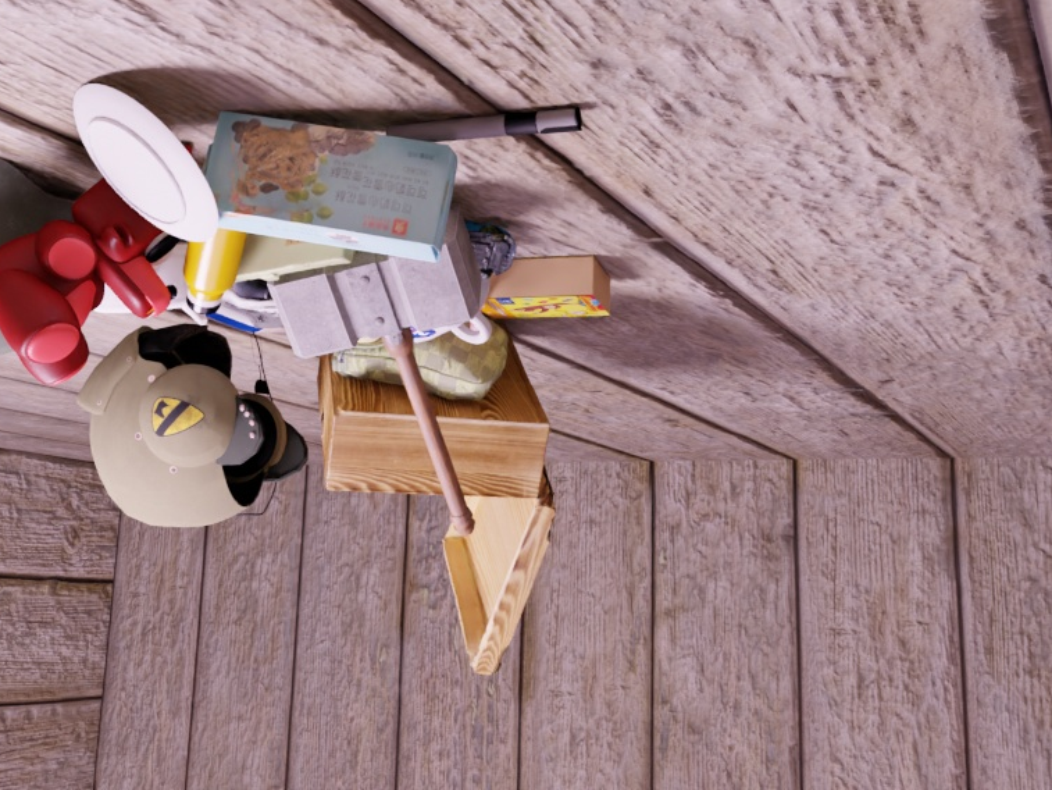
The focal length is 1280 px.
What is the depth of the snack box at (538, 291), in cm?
128.9
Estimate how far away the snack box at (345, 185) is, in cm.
90.2
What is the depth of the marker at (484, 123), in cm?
88.7
